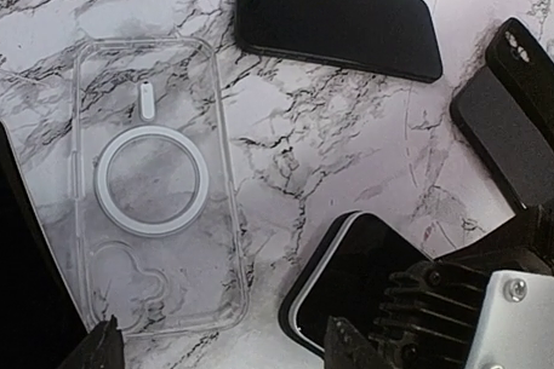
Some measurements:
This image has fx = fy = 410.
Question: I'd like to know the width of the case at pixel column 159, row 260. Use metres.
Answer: Roughly 0.077 metres

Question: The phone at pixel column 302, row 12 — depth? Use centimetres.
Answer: Roughly 23.9 centimetres

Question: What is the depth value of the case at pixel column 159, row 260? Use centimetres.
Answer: Roughly 18.6 centimetres

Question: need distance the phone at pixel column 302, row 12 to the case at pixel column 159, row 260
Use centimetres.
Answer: Roughly 16.4 centimetres

